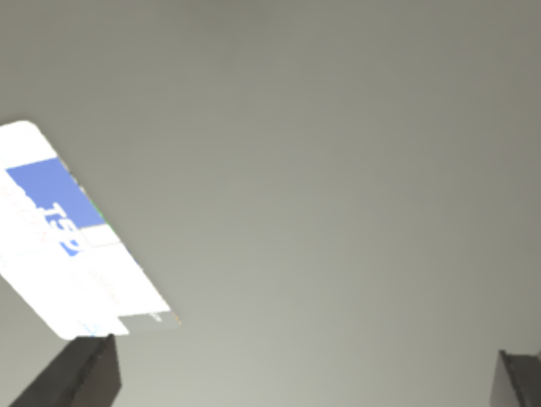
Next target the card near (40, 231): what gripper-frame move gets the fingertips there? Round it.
0.09 meters left; 0.00 meters up; 0.06 meters forward
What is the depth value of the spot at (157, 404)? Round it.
about 0.25 meters
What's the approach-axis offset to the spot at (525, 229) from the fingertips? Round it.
about 0.03 meters
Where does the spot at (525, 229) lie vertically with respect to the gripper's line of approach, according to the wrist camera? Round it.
0.02 meters up
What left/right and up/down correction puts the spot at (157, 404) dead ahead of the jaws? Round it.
0.07 meters left; 0.09 meters down
